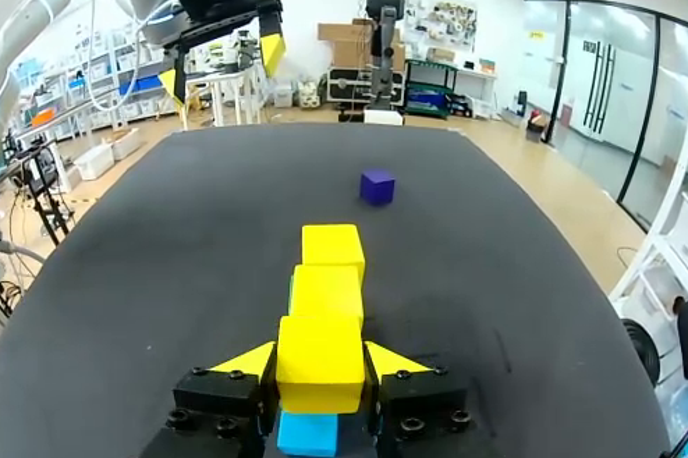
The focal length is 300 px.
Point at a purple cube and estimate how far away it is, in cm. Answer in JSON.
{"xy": [379, 185], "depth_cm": 33.2}
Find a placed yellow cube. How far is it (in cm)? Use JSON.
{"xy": [323, 290], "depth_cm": 11.9}
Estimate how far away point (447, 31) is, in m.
3.26
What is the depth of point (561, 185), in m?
2.21
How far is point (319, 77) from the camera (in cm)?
361.5
